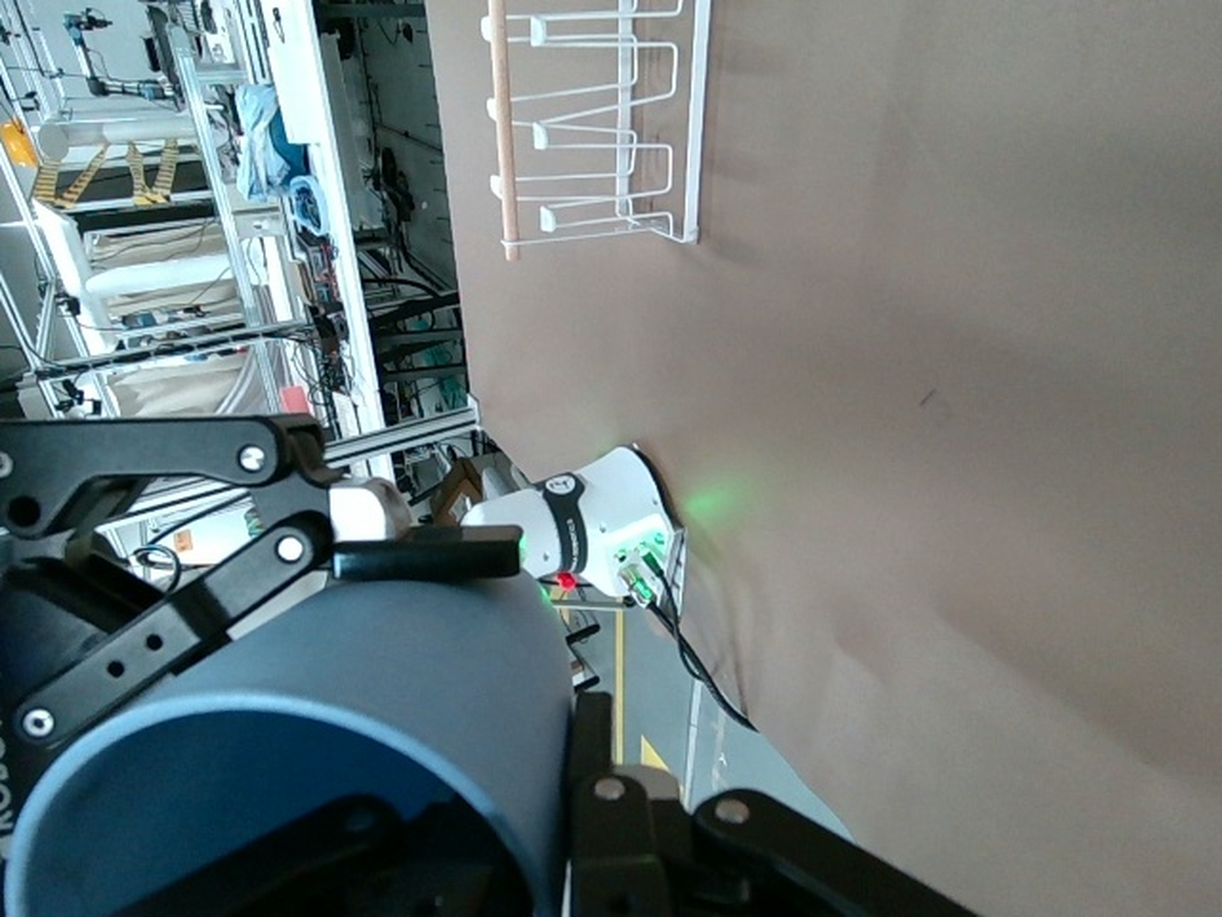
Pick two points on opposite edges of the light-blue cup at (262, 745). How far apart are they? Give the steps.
Physical span ≈ 7.5 cm
Edges: (69, 747), (563, 744)
Span in the image = √((563 − 69)² + (747 − 744)²) = 494 px
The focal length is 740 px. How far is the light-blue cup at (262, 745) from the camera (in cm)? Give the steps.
Distance from the camera = focal length × physical span / span in the image = 740 × 7.5 / 494 = 11.2 cm
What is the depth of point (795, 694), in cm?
82.4
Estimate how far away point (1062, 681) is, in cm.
52.2
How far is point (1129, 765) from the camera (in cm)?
49.5
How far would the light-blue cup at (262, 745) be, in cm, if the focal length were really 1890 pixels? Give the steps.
Distance from the camera = focal length × physical span / span in the image = 1890 × 7.5 / 494 = 28.7 cm
